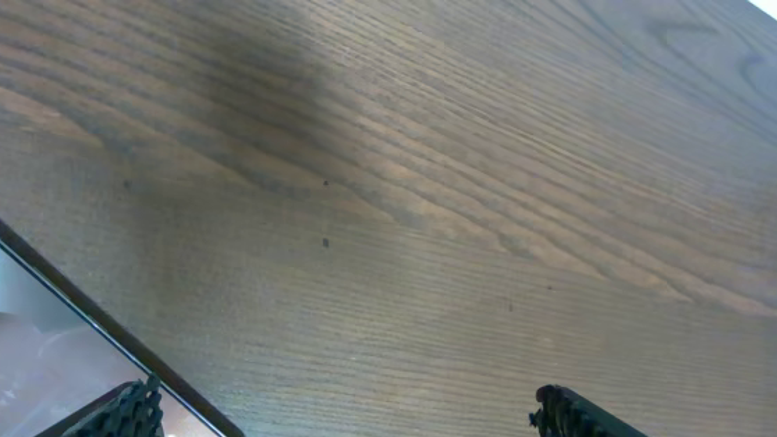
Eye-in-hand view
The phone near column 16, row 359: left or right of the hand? Left
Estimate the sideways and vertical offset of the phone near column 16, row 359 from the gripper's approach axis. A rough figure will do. Left 14 centimeters, down 5 centimeters
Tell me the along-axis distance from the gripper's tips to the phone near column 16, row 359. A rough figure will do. 8 centimeters
